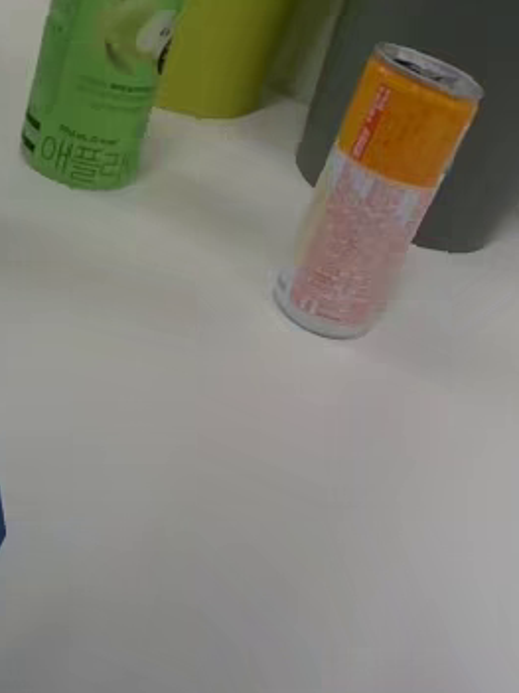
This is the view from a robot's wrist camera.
Given the spot at (214, 89) and the spot at (273, 686), return the one farther from the camera.
=> The spot at (214, 89).
Tell me the distance from the viewpoint to the spot at (152, 453). Measure in inches.
=> 11.1 inches.
Identify the one closer to the camera: the spot at (216, 636) or the spot at (482, 334).
=> The spot at (216, 636).
